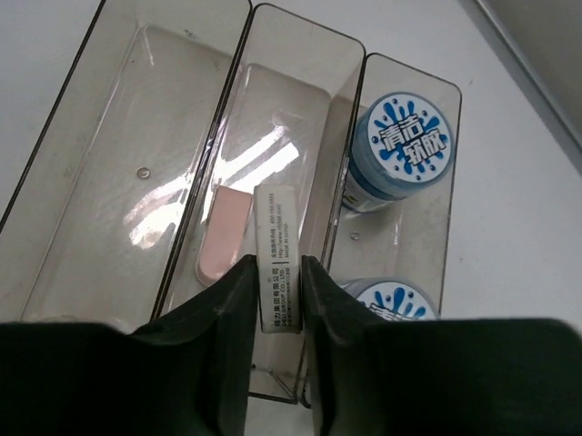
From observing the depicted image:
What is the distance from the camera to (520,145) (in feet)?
1.12

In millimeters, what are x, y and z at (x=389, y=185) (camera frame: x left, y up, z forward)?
(-59, 23, 218)

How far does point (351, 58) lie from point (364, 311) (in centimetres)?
21.1

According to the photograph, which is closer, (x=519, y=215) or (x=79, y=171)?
(x=79, y=171)

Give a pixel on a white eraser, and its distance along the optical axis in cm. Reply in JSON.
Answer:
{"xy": [275, 227], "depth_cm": 13.8}

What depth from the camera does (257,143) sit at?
269mm

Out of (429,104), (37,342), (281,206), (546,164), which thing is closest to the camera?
(37,342)

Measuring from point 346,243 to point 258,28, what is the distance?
16.5 centimetres

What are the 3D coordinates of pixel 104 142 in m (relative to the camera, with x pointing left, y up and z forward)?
(0.128, 0.055, 0.240)

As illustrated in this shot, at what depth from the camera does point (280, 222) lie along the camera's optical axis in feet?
0.45

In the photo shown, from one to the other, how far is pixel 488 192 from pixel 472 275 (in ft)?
0.26

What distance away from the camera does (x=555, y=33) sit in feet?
1.23

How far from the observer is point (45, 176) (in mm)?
182

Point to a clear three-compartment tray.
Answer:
(237, 54)

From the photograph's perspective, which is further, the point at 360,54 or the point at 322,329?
the point at 360,54

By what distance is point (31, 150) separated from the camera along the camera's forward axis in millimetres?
228

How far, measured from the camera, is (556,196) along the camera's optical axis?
0.34 meters

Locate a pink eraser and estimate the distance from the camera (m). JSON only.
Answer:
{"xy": [224, 232], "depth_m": 0.210}

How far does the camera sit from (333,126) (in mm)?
261
